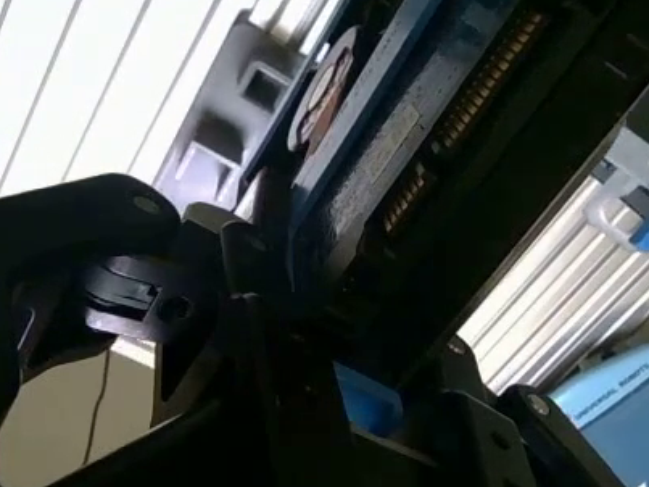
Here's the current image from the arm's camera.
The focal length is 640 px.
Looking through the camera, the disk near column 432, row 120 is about 10.4 cm away.
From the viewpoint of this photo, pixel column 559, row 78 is 9.5 cm away.
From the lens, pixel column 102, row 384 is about 56.0 cm away.
